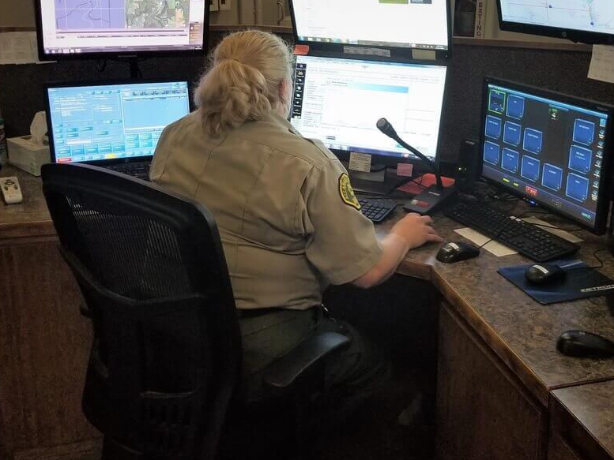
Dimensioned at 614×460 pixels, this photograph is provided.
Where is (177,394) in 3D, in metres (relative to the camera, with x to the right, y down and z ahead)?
(-0.23, 0.30, 1.37)

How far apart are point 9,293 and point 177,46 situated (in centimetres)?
86

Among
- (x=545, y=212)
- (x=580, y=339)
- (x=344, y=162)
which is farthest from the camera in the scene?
(x=344, y=162)

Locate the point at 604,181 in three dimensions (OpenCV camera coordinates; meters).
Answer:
(0.64, -0.10, 1.51)

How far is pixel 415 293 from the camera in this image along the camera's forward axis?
8.07 ft

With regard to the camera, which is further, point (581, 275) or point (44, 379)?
point (44, 379)

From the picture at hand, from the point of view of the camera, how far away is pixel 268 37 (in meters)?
1.58

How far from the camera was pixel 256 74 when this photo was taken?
1.49 m

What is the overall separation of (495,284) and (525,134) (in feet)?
1.50

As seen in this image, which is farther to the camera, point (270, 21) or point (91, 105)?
point (270, 21)

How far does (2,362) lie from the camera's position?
6.60ft

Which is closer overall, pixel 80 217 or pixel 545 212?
pixel 80 217

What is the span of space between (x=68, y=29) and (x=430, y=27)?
1.02 metres

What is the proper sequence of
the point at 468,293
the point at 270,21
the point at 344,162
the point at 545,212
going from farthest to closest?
the point at 270,21
the point at 344,162
the point at 545,212
the point at 468,293

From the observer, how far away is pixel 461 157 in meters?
1.99

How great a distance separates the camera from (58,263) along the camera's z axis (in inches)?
76.5

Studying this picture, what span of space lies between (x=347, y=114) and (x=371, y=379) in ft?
2.69

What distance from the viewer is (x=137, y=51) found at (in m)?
2.20

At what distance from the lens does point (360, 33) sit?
2.09 m

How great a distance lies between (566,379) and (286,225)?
0.60 metres

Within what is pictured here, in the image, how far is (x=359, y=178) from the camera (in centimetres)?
212

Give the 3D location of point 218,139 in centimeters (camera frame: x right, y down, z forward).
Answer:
(-18, -18, 148)

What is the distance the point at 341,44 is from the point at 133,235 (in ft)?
3.66
